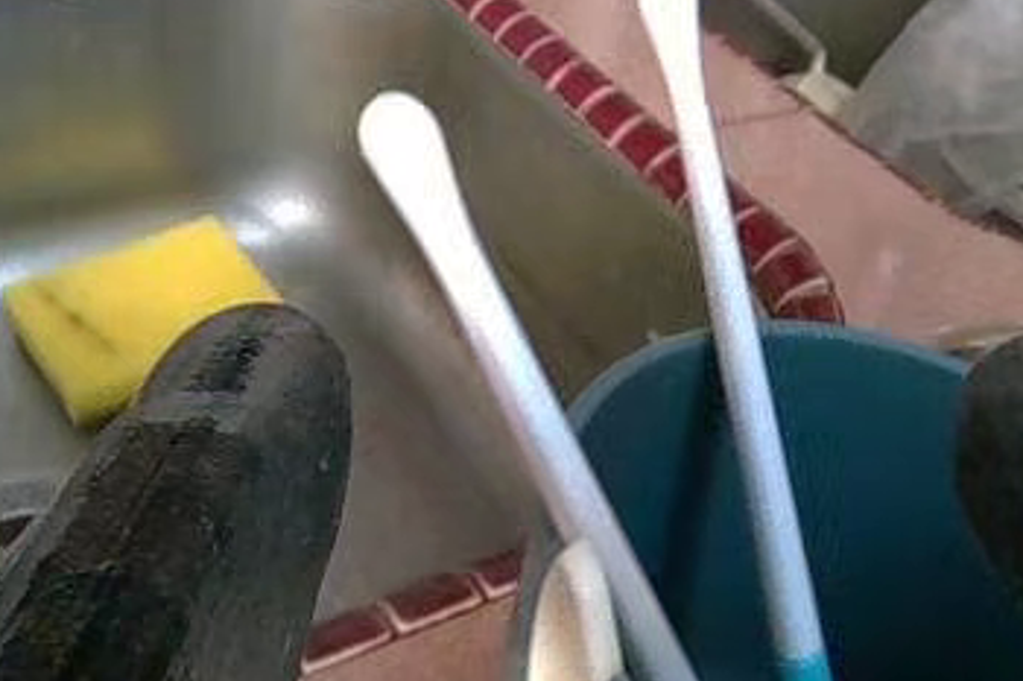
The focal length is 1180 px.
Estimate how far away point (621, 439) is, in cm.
15.9
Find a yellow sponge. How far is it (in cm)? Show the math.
Position in the image: (147, 314)
Opposite edges: (37, 368), (235, 233)
Span in the image = √((235 − 37)² + (368 − 233)²) = 240 px
Real span ≈ 10.0 cm
Depth = focal length × real span / span in the image = 1180 × 10.0 / 240 = 49.2 cm
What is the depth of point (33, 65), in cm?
45.3
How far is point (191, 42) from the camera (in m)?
0.48
